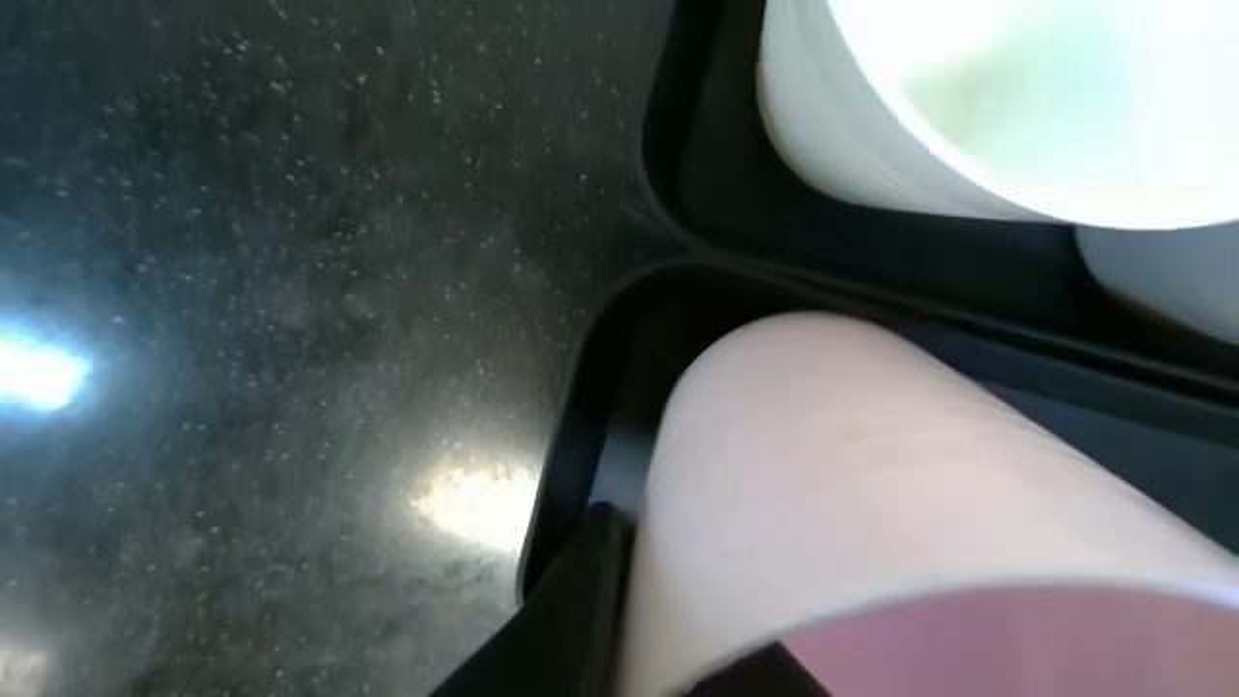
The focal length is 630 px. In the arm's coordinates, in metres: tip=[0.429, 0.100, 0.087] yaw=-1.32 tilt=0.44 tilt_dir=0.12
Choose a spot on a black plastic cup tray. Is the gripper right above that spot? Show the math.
Black plastic cup tray: pixel (591, 436)
Where the gripper would land: (608, 485)
Error right in the image ≈ -0.004 m
Error up in the image ≈ 0.012 m
Image right, in the arm's axes = (cos(yaw), sin(yaw)) = (cos(-1.32), sin(-1.32)) = (0.248, -0.969)
Image up, in the arm's axes = (-sin(yaw), cos(yaw)) = (0.969, 0.248)
Move = error right · image right + error up · image up = -0.004 · (0.248, -0.969) + 0.012 · (0.969, 0.248) = (0.011, 0.007) m
Goal = tip + move = (0.429, 0.100) + (0.011, 0.007) = (0.440, 0.107) m
Distance to move = √(0.011² + 0.007²) = 0.013 m
Lined up (within 0.02 m)? 0.013 < 0.02, so yes
